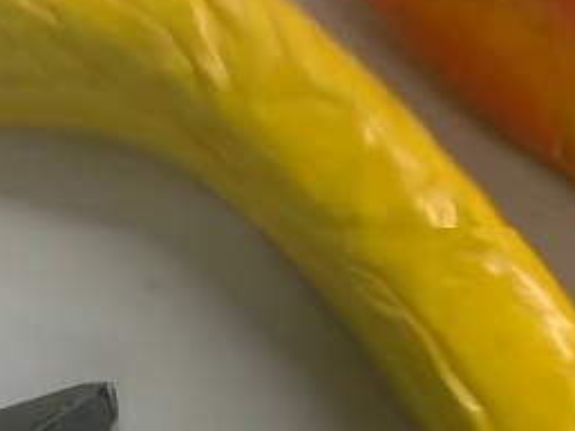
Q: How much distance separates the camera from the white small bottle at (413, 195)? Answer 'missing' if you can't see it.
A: missing
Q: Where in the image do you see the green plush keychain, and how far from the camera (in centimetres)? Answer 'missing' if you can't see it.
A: missing
